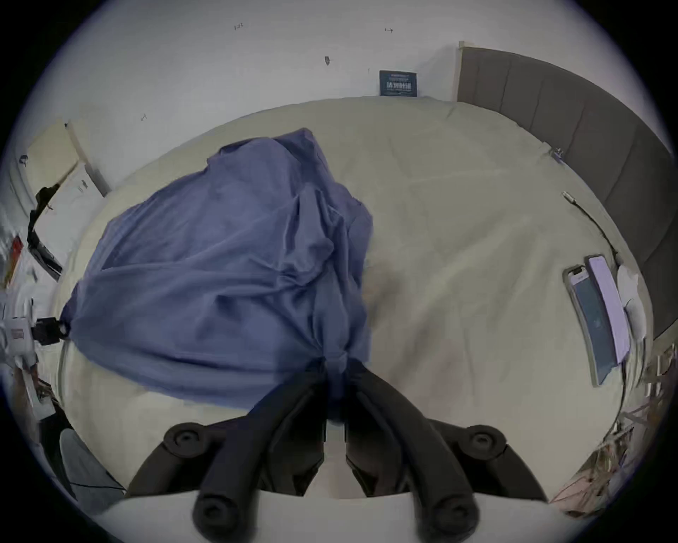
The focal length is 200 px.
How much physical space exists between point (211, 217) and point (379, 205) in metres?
0.19

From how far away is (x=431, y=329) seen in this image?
126mm

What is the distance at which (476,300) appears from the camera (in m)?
0.13

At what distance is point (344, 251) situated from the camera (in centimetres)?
14.7

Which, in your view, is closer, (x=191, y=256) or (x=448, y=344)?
(x=448, y=344)

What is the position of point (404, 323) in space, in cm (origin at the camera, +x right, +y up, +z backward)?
(4.4, -3.5, -13.0)

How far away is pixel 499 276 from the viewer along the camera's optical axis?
138mm

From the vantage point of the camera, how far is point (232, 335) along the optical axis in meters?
0.13

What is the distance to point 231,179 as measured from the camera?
220mm

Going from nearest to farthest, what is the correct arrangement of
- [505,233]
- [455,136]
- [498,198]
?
[505,233]
[498,198]
[455,136]

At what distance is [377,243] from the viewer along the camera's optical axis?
0.544 ft

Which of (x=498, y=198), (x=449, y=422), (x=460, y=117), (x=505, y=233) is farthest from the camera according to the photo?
(x=460, y=117)

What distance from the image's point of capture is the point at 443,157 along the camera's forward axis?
235 mm

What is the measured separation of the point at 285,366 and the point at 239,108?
3.453 ft

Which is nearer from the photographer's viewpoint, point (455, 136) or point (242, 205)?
point (242, 205)

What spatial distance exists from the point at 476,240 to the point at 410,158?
0.15 m

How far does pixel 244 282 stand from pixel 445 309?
0.511 feet

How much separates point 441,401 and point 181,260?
0.27 m

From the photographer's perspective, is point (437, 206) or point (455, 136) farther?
point (455, 136)

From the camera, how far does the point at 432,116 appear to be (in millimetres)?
360

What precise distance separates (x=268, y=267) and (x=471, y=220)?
0.20 metres

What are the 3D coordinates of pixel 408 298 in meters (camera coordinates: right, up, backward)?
(0.050, -0.019, -0.139)

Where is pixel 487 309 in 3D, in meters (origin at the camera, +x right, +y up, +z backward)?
(0.115, -0.029, -0.126)
